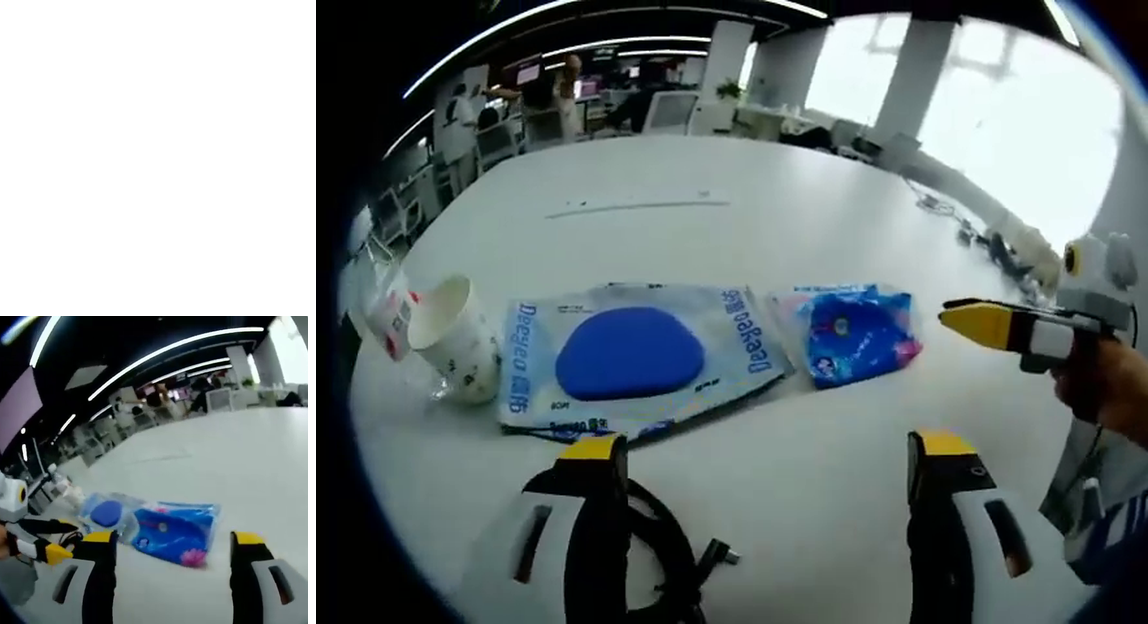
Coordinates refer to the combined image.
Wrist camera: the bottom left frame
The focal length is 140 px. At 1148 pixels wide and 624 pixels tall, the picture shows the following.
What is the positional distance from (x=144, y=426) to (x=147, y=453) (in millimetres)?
2789

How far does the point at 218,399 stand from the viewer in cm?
168.2

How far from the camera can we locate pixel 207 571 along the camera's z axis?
0.13 m

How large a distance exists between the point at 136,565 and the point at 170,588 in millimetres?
69

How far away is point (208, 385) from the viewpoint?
179.7cm

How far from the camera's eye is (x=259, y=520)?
0.15 meters

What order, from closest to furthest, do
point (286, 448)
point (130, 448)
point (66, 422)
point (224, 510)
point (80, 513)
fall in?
1. point (224, 510)
2. point (286, 448)
3. point (80, 513)
4. point (130, 448)
5. point (66, 422)

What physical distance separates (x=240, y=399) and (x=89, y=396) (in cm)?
476.6

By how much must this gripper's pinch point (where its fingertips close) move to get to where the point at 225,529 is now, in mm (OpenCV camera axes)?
(76, 31, 43)

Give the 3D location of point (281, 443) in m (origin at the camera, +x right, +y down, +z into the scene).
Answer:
(0.366, -0.082, 0.258)

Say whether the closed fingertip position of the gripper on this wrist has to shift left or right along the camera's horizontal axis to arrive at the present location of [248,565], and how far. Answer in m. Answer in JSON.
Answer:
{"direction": "right", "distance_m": 0.021}

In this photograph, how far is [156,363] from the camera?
389.8 cm

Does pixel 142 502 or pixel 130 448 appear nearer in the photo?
pixel 142 502

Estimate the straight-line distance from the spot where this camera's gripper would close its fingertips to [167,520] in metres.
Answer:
0.08

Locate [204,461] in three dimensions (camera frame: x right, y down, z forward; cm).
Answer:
(13.7, -2.2, 35.0)

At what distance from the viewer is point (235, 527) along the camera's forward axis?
0.527 ft

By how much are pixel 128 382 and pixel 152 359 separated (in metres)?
1.30

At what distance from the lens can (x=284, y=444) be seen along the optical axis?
0.25m

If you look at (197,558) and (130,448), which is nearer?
(197,558)

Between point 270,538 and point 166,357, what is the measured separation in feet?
18.28

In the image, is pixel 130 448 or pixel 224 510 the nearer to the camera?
pixel 224 510

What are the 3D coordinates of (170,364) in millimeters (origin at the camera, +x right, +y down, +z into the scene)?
(449, -3878, 3867)

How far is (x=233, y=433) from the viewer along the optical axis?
44.0 centimetres

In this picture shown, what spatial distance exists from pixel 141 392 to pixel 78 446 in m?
2.92

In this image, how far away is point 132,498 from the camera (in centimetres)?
32.2

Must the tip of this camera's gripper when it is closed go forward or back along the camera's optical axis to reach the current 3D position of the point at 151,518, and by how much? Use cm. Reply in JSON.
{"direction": "forward", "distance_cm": 8.8}

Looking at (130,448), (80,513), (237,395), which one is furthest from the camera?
(237,395)
